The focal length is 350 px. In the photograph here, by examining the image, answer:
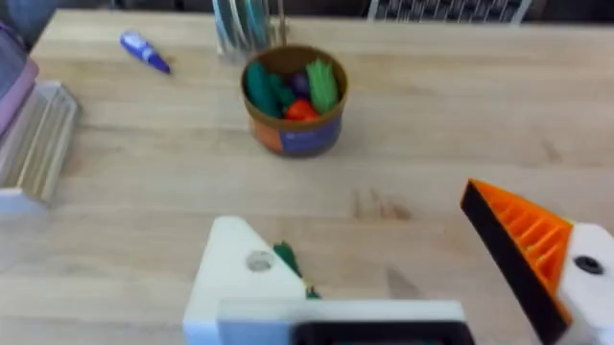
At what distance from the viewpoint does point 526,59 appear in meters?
0.613

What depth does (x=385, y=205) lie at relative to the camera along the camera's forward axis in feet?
1.548

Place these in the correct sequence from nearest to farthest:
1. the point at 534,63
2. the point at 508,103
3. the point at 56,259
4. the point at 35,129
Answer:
the point at 56,259 < the point at 35,129 < the point at 508,103 < the point at 534,63

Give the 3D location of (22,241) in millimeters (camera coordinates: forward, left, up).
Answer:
(452, 364, -84)

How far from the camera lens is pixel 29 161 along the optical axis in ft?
1.546

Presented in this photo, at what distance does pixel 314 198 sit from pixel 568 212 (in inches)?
13.39

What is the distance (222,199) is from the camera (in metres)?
0.478

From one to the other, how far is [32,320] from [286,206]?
32.6cm

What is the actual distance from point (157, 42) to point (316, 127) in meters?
0.390

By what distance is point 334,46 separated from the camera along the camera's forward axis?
24.79 inches

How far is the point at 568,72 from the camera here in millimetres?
597

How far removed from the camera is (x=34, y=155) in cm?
48.1

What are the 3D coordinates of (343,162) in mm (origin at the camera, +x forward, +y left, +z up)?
(506, -57, 20)

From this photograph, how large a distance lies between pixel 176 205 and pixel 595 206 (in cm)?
56.6

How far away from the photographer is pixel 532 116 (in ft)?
1.798

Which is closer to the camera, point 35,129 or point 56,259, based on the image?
point 56,259

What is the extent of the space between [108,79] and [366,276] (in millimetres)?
524

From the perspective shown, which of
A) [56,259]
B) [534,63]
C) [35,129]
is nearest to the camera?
[56,259]

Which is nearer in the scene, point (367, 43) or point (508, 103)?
point (508, 103)

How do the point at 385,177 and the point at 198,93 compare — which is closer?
the point at 385,177

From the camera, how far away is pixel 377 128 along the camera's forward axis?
0.535m

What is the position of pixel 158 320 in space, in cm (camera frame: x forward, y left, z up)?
(40.5, 16.9, -16.8)

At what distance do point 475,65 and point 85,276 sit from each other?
2.199 ft
